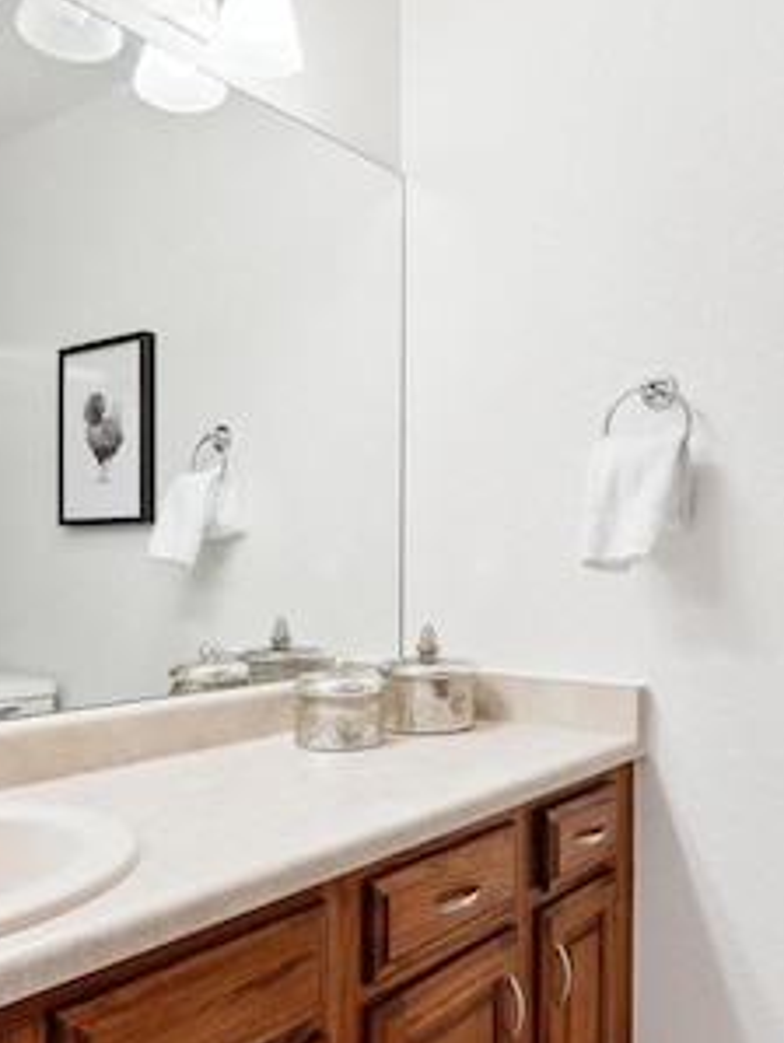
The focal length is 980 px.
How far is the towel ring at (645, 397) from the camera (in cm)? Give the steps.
Opposite edges: (603, 414), (693, 413)
True span ≈ 16.4 cm
Apparent span = √((693 − 603)² + (414 − 413)²) = 90 px
Distance from the camera = focal length × true span / apparent span = 980 × 16.4 / 90 = 178.6 cm
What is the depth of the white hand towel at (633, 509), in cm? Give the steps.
Opposite edges: (630, 434), (630, 566)
True span ≈ 22.7 cm
Apparent span = 566 − 434 = 132 px
Distance from the camera = focal length × true span / apparent span = 980 × 22.7 / 132 = 168.5 cm
